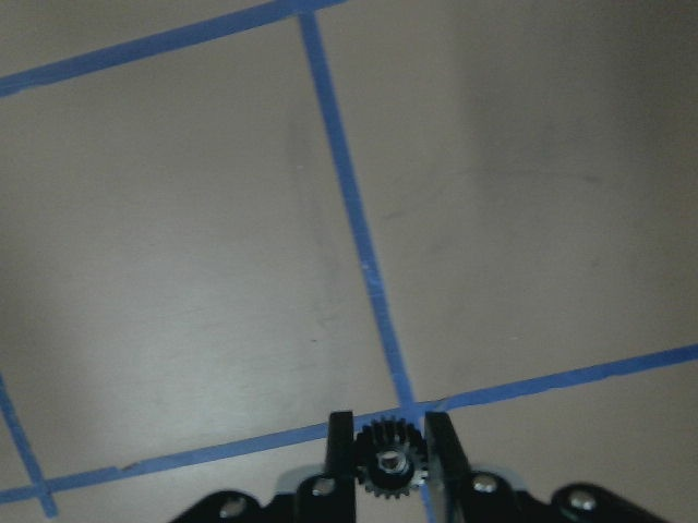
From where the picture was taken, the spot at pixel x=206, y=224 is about 29.1 cm away.
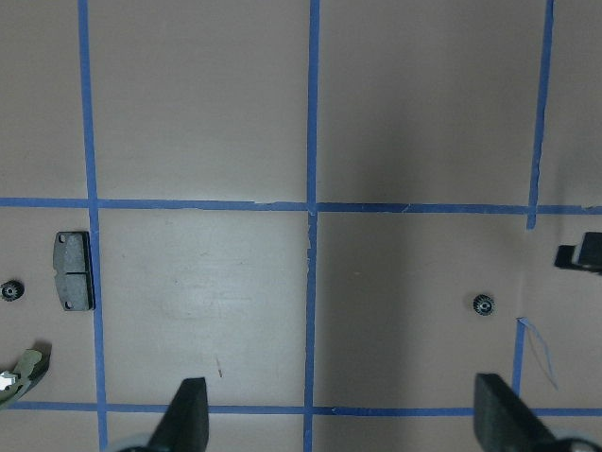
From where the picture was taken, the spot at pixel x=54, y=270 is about 49.0 cm away.
